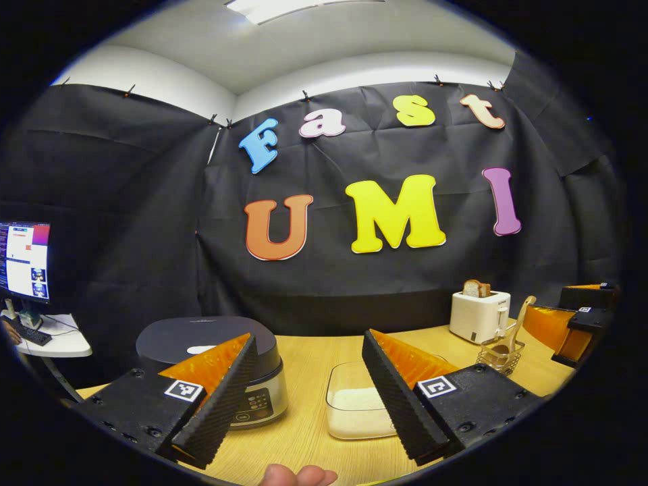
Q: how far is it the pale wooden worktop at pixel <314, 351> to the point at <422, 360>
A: The distance of the pale wooden worktop at pixel <314, 351> from the point at <422, 360> is about 543mm.
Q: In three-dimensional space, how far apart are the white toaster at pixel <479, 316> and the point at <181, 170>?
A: The distance from the white toaster at pixel <479, 316> to the point at <181, 170> is 1341mm.
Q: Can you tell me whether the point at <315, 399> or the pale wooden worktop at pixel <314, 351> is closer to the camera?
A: Of the two, the point at <315, 399> and the pale wooden worktop at pixel <314, 351>, the one nearest the camera is the point at <315, 399>.
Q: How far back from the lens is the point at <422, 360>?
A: From the viewpoint of this photo, the point at <422, 360> is 97mm away.
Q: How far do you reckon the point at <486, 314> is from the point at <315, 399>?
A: The distance from the point at <486, 314> to the point at <315, 399> is 460mm.
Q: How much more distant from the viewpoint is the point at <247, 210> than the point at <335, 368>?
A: Measured from the camera, the point at <247, 210> sits behind the point at <335, 368> by 439mm.
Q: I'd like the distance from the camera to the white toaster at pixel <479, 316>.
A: In this image, the depth of the white toaster at pixel <479, 316> is roughly 423mm.
